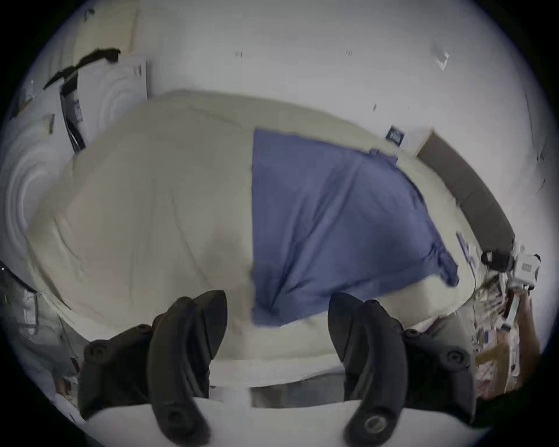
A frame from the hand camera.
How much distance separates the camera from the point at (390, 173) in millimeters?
530

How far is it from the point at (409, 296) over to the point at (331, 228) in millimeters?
231

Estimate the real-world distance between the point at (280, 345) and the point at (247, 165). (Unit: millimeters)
336

